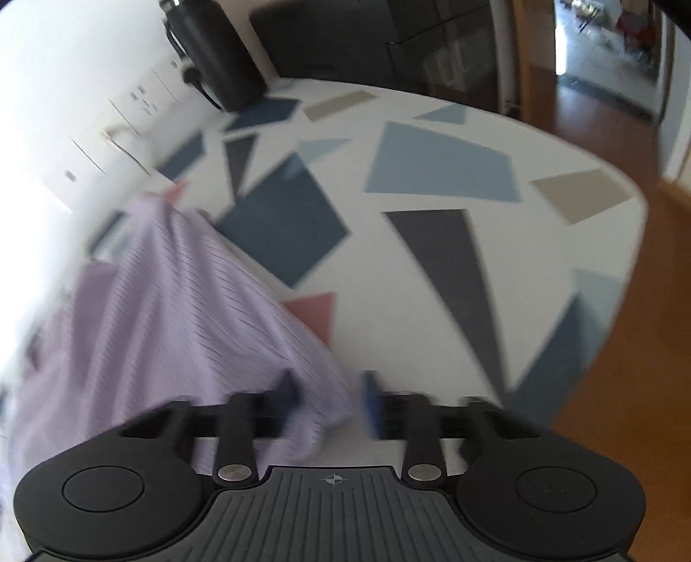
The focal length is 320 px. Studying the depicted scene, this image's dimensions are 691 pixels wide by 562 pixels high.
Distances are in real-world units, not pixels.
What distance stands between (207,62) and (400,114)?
1.014ft

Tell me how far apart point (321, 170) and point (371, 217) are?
0.284ft

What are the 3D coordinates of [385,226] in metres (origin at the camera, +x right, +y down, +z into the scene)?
(0.038, -0.052, 0.223)

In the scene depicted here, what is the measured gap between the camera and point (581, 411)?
122 mm

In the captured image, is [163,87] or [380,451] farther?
[163,87]

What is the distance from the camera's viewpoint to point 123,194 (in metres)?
0.438

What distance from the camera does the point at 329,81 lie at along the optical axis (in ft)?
1.283

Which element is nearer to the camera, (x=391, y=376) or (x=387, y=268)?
(x=391, y=376)

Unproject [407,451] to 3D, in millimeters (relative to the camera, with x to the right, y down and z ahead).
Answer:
(17, 33, 64)

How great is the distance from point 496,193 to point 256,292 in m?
0.181

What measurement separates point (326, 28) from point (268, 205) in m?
0.283

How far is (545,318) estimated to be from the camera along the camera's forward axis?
6.04 inches

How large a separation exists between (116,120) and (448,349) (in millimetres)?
546

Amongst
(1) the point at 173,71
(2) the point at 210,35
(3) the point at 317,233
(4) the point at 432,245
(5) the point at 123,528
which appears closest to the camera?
(5) the point at 123,528

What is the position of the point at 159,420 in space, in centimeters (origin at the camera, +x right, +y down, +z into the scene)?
(-4.7, 3.3, 7.4)

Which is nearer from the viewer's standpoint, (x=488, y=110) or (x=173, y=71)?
(x=173, y=71)

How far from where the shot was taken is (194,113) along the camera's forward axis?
44.7cm

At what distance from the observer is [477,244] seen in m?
0.191

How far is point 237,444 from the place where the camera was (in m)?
0.066

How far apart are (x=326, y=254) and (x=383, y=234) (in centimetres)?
4.3

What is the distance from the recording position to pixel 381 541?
0.127 feet

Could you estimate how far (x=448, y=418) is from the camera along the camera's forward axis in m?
0.083

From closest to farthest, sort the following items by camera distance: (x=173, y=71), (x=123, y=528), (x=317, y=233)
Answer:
(x=123, y=528), (x=317, y=233), (x=173, y=71)
